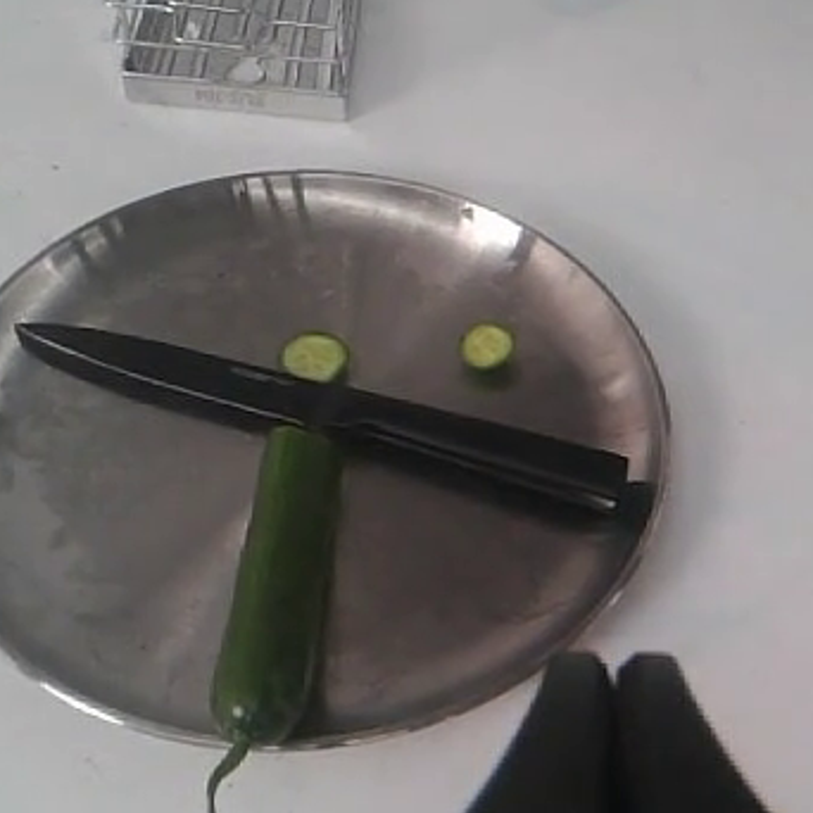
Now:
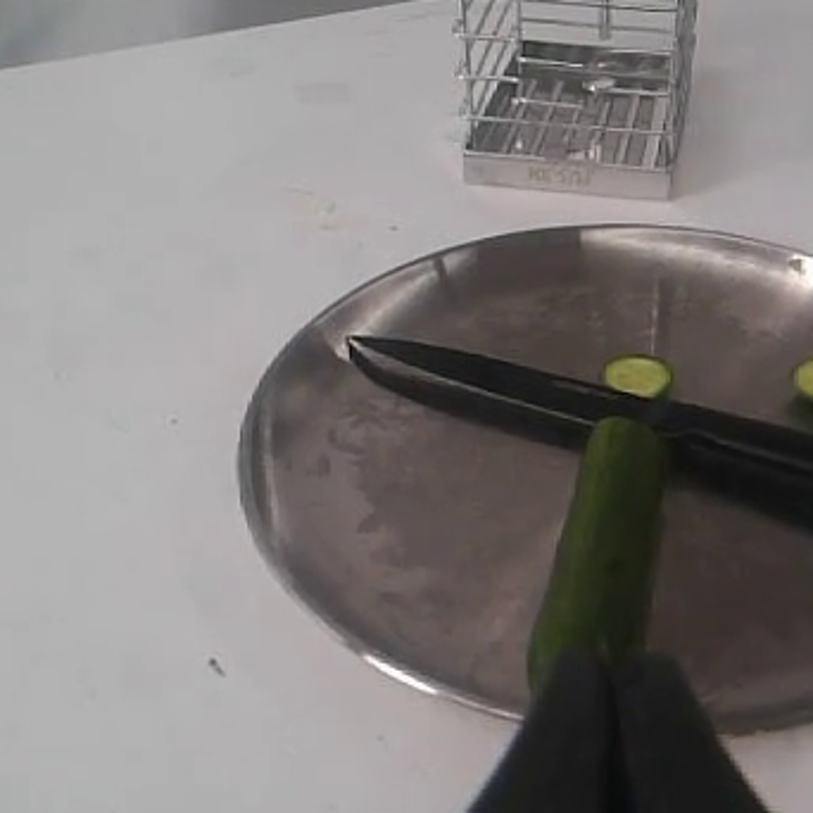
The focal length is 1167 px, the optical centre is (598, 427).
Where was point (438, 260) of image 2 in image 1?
[105, 224]
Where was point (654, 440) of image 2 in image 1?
[326, 445]
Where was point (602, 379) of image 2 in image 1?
[280, 362]
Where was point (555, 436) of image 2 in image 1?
[237, 423]
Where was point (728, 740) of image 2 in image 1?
[396, 722]
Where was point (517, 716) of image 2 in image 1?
[208, 736]
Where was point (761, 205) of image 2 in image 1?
[440, 122]
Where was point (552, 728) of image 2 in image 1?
on the gripper
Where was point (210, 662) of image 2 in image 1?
out of view
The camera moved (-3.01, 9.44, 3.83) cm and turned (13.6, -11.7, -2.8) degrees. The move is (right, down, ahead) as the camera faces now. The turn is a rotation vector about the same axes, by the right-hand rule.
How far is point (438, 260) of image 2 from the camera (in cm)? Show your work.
Match in image 1: (105, 224)
Lens distortion: small
Corrected for the turn = (105, 224) rotated by (-13.6, 11.7, 2.8) degrees = (375, 491)
Disparity in y = 491 - 260 = 231 px
Pixels from centre = 491 - 427 = 64 px
Depth = (focal length * move down - pixels from centre * move ahead) / disparity = (1167 * 9.44 - 64 * 3.83) / 231 = (11016.48 - 245.12) / 231 = 10771.36 / 231 = 46.6 cm
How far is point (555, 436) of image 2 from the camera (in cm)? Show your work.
Match in image 1: (237, 423)
Lens distortion: small
Corrected for the turn = (237, 423) rotated by (-13.6, 11.7, 2.8) degrees = (475, 688)
Disparity in y = 688 - 436 = 252 px
Pixels from centre = 688 - 427 = 261 px
Depth = (focal length * move down - pixels from centre * move ahead) / disparity = (1167 * 9.44 - 261 * 3.83) / 252 = (11016.48 - 999.63) / 252 = 10016.85 / 252 = 39.7 cm
